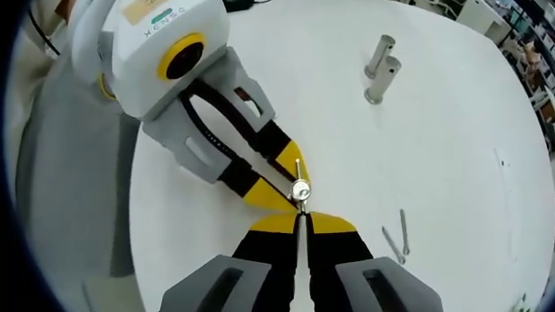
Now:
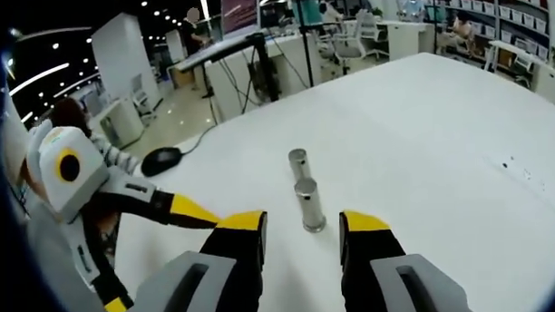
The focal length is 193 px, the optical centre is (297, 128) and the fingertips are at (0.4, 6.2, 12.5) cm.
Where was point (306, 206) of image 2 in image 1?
[383, 78]
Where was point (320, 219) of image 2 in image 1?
[380, 97]
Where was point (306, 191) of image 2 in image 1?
[393, 65]
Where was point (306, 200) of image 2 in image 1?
[389, 73]
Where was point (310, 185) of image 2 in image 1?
[397, 63]
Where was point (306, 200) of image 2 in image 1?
[388, 72]
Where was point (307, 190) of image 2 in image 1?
[394, 65]
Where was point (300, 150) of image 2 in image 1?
[390, 37]
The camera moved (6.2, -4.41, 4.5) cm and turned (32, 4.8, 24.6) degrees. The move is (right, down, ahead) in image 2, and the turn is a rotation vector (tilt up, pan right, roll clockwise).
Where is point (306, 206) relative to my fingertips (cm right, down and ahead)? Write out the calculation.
Same point in image 1: (383, 78)
Lens distortion: too large to triangulate
Estimated depth ≈ 15.9 cm
Right of the camera ≈ 0.7 cm
Down from the camera ≈ 6.8 cm
Offset = (right, down, depth) - fingertips = (0.7, 6.8, 15.9) - (0.4, 6.2, 12.5) = (0.3, 0.6, 3.4) cm
Between the fingers? no
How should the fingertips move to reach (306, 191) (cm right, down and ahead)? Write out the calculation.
Same point in image 1: (393, 65)
Lens distortion: too large to triangulate
Estimated depth ≈ 15.3 cm
Right of the camera ≈ 0.7 cm
Down from the camera ≈ 5.2 cm
Offset = (right, down, depth) - fingertips = (0.7, 5.2, 15.3) - (0.4, 6.2, 12.5) = (0.3, -1.0, 2.8) cm
Between the fingers? no
